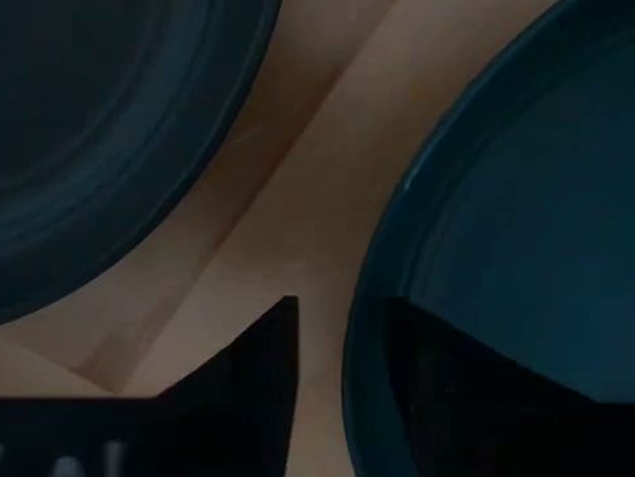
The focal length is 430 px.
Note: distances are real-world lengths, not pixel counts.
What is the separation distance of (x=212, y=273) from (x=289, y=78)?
6.0cm

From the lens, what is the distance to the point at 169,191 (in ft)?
0.356

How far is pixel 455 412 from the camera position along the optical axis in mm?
67

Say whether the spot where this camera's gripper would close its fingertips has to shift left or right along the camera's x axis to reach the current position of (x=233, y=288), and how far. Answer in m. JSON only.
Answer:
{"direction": "left", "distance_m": 0.033}

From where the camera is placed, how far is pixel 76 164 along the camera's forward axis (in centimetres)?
10.6

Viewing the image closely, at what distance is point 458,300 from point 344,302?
0.034 m

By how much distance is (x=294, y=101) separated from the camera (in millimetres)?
113

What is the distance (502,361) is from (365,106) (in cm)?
7.4

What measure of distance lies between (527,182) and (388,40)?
0.053 meters

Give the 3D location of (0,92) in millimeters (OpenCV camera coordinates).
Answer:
(-76, -35, 101)

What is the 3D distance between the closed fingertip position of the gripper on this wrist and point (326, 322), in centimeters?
2.8

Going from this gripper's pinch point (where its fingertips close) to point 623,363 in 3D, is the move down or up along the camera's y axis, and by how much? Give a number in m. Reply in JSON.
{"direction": "down", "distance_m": 0.020}

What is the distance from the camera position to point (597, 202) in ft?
0.397

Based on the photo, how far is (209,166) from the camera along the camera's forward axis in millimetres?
117

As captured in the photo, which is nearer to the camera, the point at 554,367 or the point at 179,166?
the point at 179,166

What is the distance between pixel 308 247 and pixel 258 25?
6.0 cm

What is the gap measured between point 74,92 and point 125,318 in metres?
0.067

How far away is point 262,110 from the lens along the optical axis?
0.113 metres

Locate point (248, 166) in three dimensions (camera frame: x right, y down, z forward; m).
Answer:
(-0.019, -0.020, 0.118)

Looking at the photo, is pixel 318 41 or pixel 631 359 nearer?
pixel 318 41

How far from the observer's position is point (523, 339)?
13.1 cm

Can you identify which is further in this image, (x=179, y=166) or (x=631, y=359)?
(x=631, y=359)

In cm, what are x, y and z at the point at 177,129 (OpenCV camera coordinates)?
(-3.5, -2.7, 10.5)

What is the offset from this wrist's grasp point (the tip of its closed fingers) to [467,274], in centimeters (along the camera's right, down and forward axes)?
(3.5, -1.0, 1.4)

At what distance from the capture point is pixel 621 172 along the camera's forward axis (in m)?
0.118
